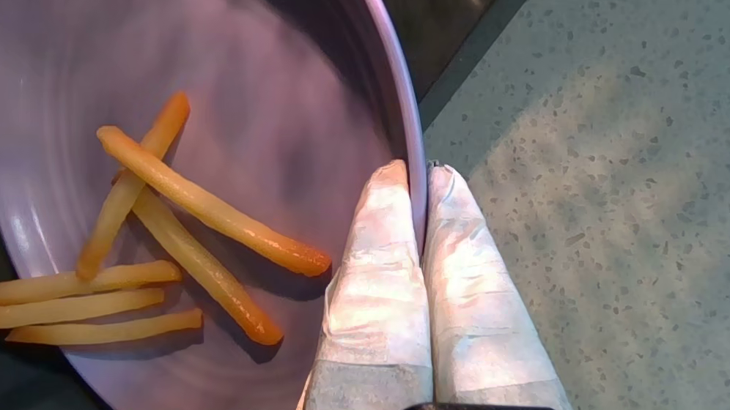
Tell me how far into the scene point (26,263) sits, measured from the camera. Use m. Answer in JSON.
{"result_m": 0.184}
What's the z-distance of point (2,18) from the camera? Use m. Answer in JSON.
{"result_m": 0.166}
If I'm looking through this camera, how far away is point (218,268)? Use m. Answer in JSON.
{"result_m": 0.165}
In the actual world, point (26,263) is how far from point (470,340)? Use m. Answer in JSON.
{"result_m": 0.185}
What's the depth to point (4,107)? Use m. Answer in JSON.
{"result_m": 0.178}
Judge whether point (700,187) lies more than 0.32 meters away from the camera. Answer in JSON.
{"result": false}
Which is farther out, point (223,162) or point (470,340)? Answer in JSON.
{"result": "point (223,162)"}
